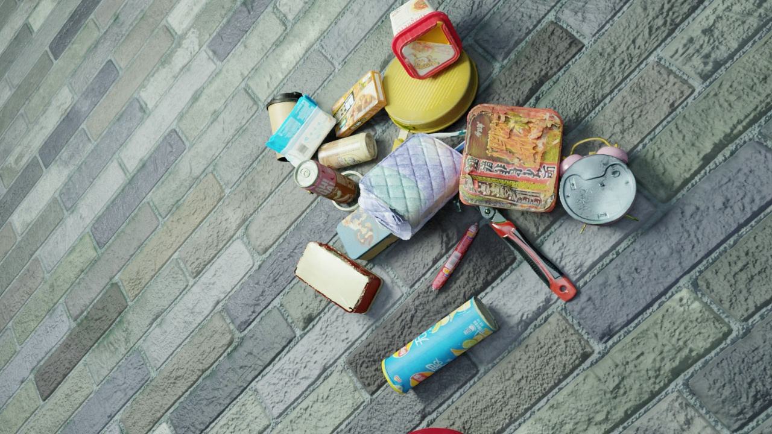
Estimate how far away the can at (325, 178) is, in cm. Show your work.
Edge pixels: (296, 167), (355, 197)
Physical size across the view ~ 13.2 cm
Apparent size = sqrt((355 - 296)**2 + (197 - 167)**2) = 66 px
Focal length ~ 550 px
Distance = focal length * physical size / apparent size = 550 * 13.2 / 66 = 110.0 cm
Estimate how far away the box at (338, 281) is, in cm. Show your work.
Edge pixels: (300, 256), (372, 302)
Physical size across the view ~ 16.9 cm
Apparent size = sqrt((372 - 300)**2 + (302 - 256)**2) = 85 px
Distance = focal length * physical size / apparent size = 550 * 16.9 / 85 = 109.4 cm
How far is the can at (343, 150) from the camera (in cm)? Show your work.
Edge pixels: (318, 160), (376, 143)
Physical size across the view ~ 12.6 cm
Apparent size = sqrt((376 - 318)**2 + (160 - 143)**2) = 60 px
Distance = focal length * physical size / apparent size = 550 * 12.6 / 60 = 115.5 cm
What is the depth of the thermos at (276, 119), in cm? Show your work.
Edge pixels: (294, 91), (278, 160)
Physical size across the view ~ 15.7 cm
Apparent size = sqrt((294 - 278)**2 + (160 - 91)**2) = 71 px
Distance = focal length * physical size / apparent size = 550 * 15.7 / 71 = 121.6 cm
